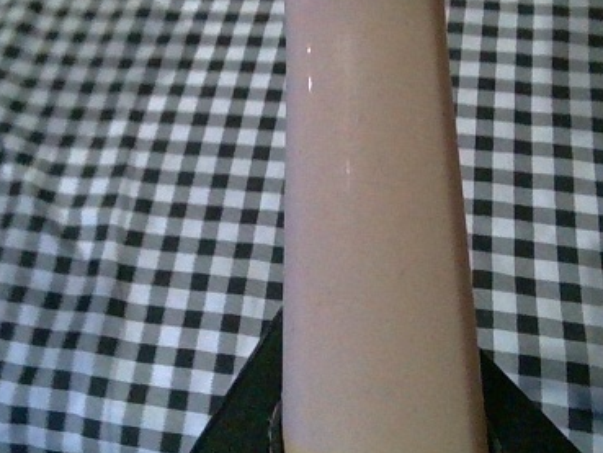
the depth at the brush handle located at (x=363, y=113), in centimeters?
about 8.3 cm
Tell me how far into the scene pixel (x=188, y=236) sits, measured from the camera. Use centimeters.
about 37.2 cm
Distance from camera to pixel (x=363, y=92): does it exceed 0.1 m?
nope
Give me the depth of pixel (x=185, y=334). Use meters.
about 0.346 m
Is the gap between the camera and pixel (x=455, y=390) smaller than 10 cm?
yep
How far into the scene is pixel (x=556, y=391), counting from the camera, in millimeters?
about 312 mm
